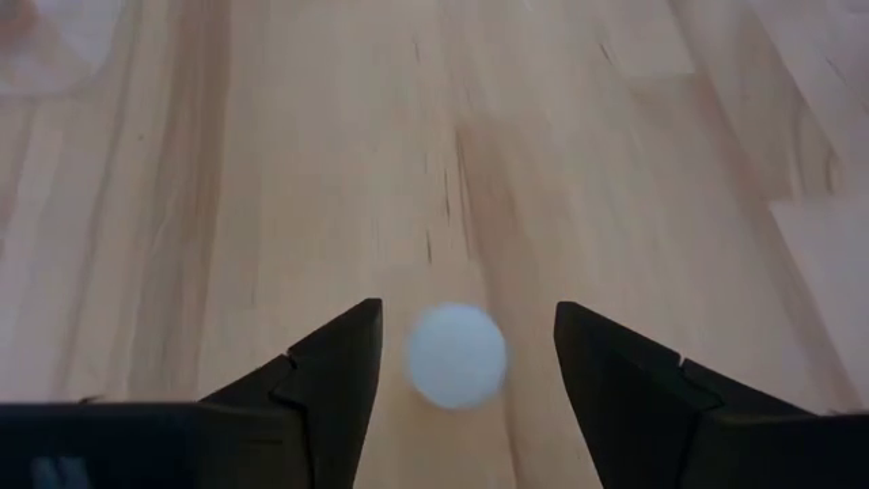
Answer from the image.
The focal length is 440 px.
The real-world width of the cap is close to 26mm.
